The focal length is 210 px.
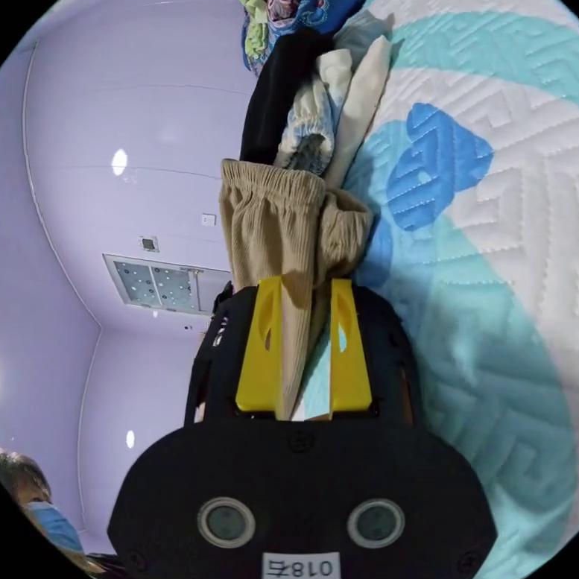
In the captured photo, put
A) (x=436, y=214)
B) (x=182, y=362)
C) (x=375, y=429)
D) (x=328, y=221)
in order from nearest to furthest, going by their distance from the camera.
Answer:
(x=375, y=429), (x=436, y=214), (x=328, y=221), (x=182, y=362)

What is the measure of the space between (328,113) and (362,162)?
0.053m

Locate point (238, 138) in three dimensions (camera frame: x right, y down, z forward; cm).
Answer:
(-31.7, -88.6, 103.4)

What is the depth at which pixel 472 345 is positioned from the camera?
0.184ft

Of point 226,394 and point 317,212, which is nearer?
point 226,394

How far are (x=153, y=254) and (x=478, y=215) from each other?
209.9 centimetres

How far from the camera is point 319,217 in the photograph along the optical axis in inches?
5.05

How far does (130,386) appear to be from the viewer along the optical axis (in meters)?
2.262

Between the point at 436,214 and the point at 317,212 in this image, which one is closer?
the point at 436,214

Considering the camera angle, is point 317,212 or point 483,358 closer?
point 483,358

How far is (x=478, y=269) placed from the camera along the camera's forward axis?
5.7 cm

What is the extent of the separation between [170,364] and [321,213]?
327.8 cm

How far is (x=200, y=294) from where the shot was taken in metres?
2.181

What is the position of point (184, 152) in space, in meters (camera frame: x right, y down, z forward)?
(-0.675, -0.841, 1.058)

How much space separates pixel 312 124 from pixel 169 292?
7.855ft

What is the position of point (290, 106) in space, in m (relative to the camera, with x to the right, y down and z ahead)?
(-0.003, -0.172, 0.153)

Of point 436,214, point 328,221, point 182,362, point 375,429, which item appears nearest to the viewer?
point 375,429

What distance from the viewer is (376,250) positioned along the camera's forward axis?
0.121 meters

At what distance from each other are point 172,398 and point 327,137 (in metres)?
3.197

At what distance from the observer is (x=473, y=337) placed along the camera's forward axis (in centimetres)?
5.7

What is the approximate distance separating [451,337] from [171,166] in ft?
5.152

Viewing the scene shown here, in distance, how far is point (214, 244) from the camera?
5.442 feet

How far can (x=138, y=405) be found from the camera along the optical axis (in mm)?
2159
